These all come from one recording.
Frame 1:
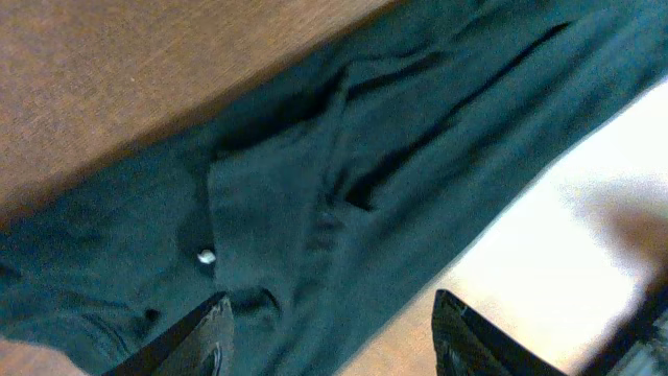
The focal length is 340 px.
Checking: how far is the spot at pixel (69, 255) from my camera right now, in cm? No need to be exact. 16 cm
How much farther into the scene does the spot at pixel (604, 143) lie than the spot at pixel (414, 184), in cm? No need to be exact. 6 cm
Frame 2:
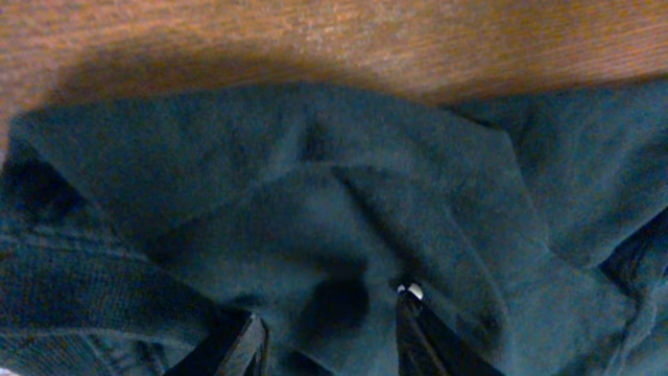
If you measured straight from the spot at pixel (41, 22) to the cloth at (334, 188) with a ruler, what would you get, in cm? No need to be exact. 8 cm
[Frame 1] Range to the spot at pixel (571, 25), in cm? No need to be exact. 25 cm
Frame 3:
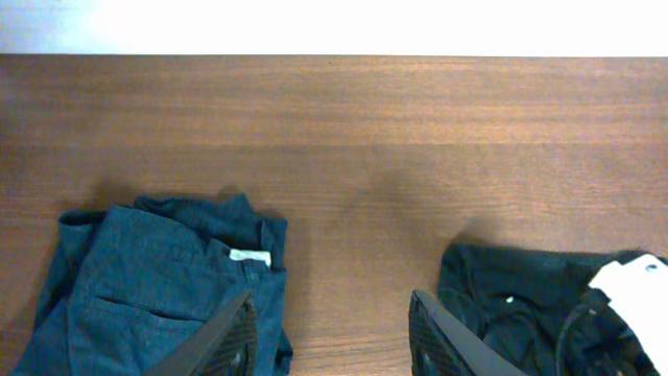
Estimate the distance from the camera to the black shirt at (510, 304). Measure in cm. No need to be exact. 40 cm
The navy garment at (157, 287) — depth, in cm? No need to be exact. 36 cm
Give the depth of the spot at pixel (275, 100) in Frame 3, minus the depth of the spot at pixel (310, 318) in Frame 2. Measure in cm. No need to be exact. 38 cm
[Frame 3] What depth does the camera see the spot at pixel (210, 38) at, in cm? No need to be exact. 47 cm
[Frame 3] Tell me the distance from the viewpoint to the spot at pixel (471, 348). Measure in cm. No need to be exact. 6 cm
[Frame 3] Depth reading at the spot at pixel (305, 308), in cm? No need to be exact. 40 cm
